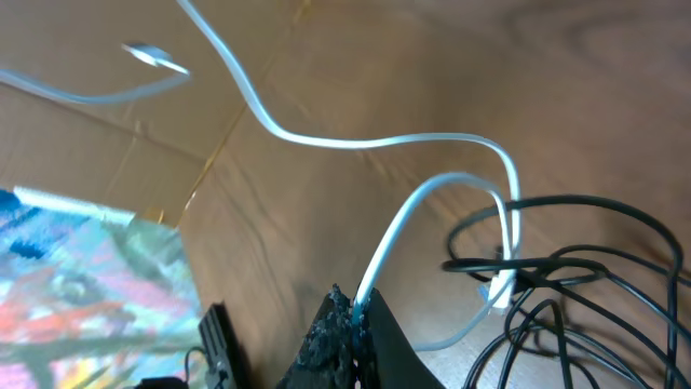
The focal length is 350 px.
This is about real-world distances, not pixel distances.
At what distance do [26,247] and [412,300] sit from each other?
89.2 centimetres

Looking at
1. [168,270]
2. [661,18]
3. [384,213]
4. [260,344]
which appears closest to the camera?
[661,18]

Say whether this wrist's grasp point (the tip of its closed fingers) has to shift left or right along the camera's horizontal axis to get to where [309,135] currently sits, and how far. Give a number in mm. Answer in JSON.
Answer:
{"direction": "left", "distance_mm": 60}

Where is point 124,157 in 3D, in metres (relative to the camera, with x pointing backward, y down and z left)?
(-0.795, -0.081, 0.496)

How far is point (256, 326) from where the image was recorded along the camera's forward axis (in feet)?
1.918

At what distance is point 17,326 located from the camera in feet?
2.895

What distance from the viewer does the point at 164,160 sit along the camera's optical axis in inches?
33.23

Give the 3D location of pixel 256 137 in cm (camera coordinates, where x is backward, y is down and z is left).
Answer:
(-77.8, -12.2, 19.0)

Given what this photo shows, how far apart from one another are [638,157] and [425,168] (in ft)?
0.691

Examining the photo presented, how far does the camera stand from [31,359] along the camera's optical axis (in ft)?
3.114

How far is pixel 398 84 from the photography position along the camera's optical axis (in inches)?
20.68

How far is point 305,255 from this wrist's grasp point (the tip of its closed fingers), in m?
0.468

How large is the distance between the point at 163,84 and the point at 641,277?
2.772 feet

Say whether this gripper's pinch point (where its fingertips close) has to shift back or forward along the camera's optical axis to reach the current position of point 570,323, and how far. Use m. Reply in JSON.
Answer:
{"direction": "forward", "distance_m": 0.203}

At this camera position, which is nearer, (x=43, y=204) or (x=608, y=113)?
(x=608, y=113)

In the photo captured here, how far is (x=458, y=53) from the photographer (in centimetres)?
46.6

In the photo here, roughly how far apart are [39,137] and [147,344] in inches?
29.08

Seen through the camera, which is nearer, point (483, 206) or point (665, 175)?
point (665, 175)

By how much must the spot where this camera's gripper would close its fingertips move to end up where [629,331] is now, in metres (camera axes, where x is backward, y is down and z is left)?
(-0.173, 0.072, -0.222)

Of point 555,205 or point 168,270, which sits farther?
point 168,270

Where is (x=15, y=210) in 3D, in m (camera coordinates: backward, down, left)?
(-0.744, 0.038, 0.700)

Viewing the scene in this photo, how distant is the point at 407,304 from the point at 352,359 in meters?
0.366

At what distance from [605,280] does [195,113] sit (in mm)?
820

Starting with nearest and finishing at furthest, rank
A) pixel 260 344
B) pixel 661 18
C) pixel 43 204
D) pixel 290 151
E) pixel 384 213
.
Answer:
pixel 661 18 → pixel 384 213 → pixel 260 344 → pixel 290 151 → pixel 43 204

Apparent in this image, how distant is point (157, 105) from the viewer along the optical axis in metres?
0.771

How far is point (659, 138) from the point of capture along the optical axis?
0.965ft

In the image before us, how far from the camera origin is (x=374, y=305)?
8.3 cm
